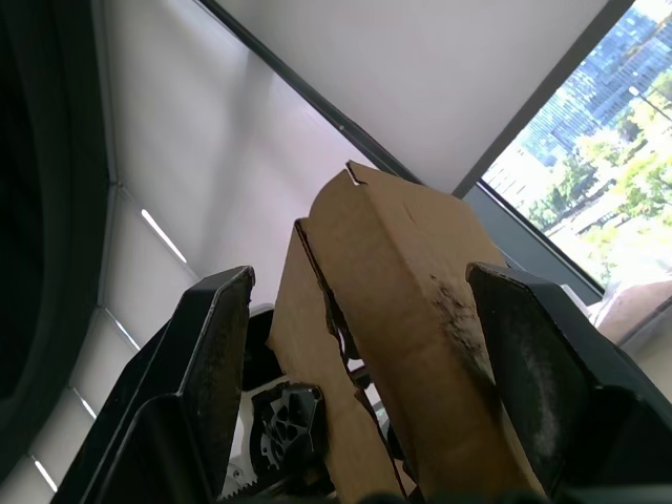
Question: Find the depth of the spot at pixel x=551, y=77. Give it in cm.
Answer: Approx. 57.9 cm.

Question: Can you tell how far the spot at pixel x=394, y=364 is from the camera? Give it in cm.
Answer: Approx. 9.5 cm.

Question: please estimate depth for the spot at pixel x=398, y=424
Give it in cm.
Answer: Approx. 9.2 cm.

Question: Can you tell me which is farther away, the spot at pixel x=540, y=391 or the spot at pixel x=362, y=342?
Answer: The spot at pixel x=362, y=342.

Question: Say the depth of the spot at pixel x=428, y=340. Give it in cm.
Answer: Approx. 9.1 cm.

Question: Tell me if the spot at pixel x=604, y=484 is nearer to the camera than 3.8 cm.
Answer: No.

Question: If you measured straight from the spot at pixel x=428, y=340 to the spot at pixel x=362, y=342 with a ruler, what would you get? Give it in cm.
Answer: Approx. 1.8 cm.

